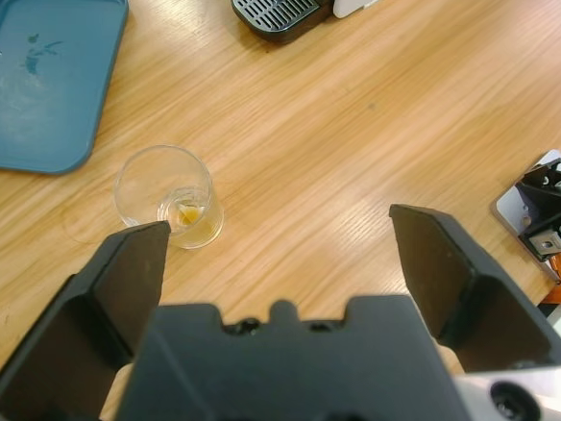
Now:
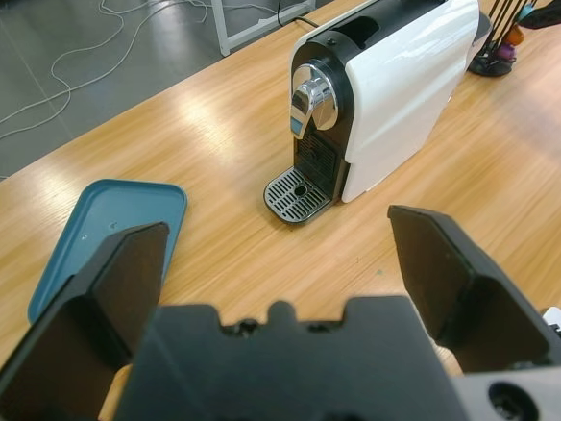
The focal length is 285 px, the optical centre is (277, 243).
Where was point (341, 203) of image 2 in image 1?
[333, 18]
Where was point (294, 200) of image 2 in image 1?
[271, 4]
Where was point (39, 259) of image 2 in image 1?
out of view
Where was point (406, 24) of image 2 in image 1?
out of view
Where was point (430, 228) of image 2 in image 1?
on the gripper
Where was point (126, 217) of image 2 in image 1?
[49, 28]
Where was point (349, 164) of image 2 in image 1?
out of view
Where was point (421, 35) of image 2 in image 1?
out of view
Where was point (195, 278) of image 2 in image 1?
[144, 105]
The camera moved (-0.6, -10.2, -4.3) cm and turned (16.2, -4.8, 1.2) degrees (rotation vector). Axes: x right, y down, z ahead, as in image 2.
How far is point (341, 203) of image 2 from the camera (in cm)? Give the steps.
Match in image 1: (333, 18)
Lens distortion: small
With the camera's turn undone = (333, 18) rotated by (-16.2, 4.8, -1.2) degrees = (344, 124)
Parallax in y = 124 - 203 = -79 px
Pixels from centre = 124 - 243 = -119 px
Depth = (focal length * move down - pixels from centre * move ahead) / parallax = (285 * (-10.2) - (-119) * (-4.3)) / (-79) = (-2907 - 511.7) / (-79) = -3418.7 / (-79) = 43.3 cm
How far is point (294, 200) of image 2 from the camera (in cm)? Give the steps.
Match in image 1: (271, 4)
Lens distortion: small
With the camera's turn undone = (271, 4) rotated by (-16.2, 4.8, -1.2) degrees = (291, 117)
Parallax in y = 117 - 200 = -83 px
Pixels from centre = 117 - 243 = -126 px
Depth = (focal length * move down - pixels from centre * move ahead) / parallax = (285 * (-10.2) - (-126) * (-4.3)) / (-83) = (-2907 - 541.8) / (-83) = -3448.8 / (-83) = 41.6 cm
